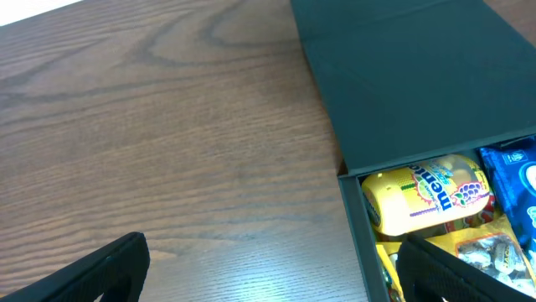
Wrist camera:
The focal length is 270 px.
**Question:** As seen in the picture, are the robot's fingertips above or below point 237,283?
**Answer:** The robot's fingertips appear above point 237,283 in the picture.

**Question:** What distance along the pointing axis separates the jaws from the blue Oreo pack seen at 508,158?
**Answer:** 0.150 m from the fingertips.

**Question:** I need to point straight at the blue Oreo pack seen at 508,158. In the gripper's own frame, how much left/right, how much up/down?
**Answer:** You'd move 0.220 m to the right and 0.043 m down.

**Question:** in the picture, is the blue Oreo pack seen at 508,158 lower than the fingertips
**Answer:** No.

